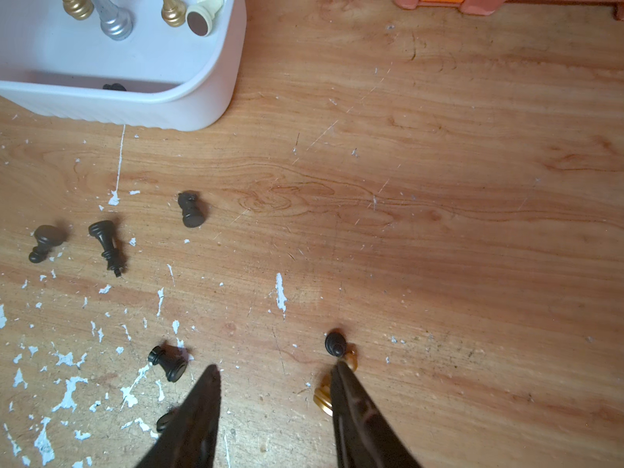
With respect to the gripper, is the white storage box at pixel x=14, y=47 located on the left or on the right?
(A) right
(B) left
B
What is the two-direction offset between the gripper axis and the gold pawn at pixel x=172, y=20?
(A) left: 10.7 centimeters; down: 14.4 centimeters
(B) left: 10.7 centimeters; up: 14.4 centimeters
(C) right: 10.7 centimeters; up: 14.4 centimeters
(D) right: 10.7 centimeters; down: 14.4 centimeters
B
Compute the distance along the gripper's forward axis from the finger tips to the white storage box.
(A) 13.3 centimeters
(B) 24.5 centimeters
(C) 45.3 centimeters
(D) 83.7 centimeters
B
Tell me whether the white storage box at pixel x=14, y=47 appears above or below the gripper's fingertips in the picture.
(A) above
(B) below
A
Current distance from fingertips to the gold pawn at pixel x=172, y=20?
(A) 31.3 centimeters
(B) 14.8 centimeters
A
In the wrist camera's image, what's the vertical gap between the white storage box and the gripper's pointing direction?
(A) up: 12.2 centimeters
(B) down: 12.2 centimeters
A
